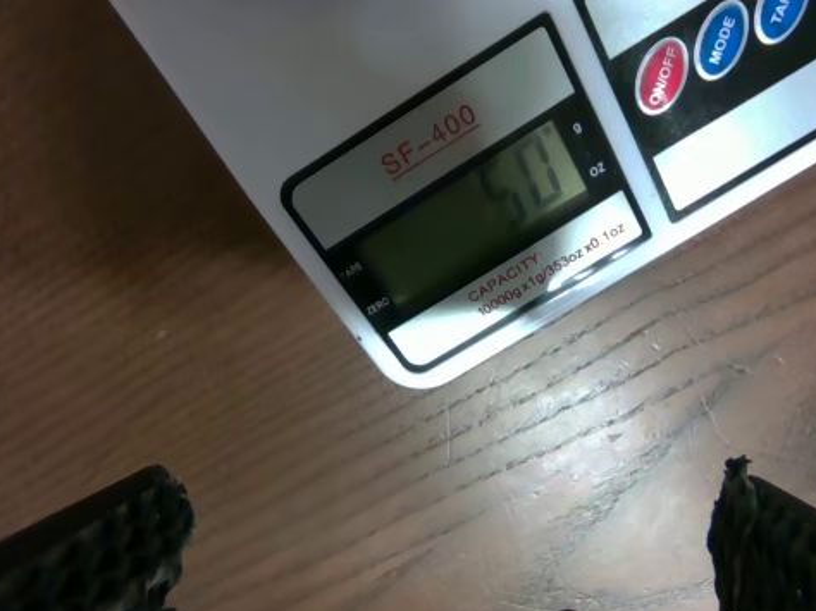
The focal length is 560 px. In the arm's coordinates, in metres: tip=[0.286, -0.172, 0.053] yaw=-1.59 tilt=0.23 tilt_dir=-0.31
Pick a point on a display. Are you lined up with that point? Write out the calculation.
Display: pixel (472, 224)
Spot straight below the gripper: (437, 397)
Gap right in the image ≈ 0.008 m
Gap up in the image ≈ 0.044 m
Image right, in the arm's axes = (cos(yaw), sin(yaw)) = (cos(-1.59), sin(-1.59)) = (-0.019, -1.000)
Image up, in the arm's axes = (-sin(yaw), cos(yaw)) = (1.000, -0.019)
Move = gap right × image right + gap up × image up = 0.008 × (-0.019, -1.000) + 0.044 × (1.000, -0.019) = (0.044, -0.009) m
Target = tip + move = (0.286, -0.172) + (0.044, -0.009) = (0.330, -0.181) m
Distance to move = √(0.044² + (-0.009)²) = 0.045 m
Lined up (within 0.02 m)? 0.045 ≥ 0.02, so no
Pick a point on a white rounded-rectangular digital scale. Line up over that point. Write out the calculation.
White rounded-rectangular digital scale: pixel (479, 147)
Spot straight below the gripper: (437, 397)
Gap right in the image ≈ 0.009 m
Gap up in the image ≈ 0.061 m
Image right, in the arm's axes = (cos(yaw), sin(yaw)) = (cos(-1.59), sin(-1.59)) = (-0.019, -1.000)
Image up, in the arm's axes = (-sin(yaw), cos(yaw)) = (1.000, -0.019)
Move = gap right × image right + gap up × image up = 0.009 × (-0.019, -1.000) + 0.061 × (1.000, -0.019) = (0.061, -0.010) m
Target = tip + move = (0.286, -0.172) + (0.061, -0.010) = (0.347, -0.182) m
Distance to move = √(0.061² + (-0.010)²) = 0.062 m
Lined up before the move (within 0.02 m)? 0.062 ≥ 0.02, so no
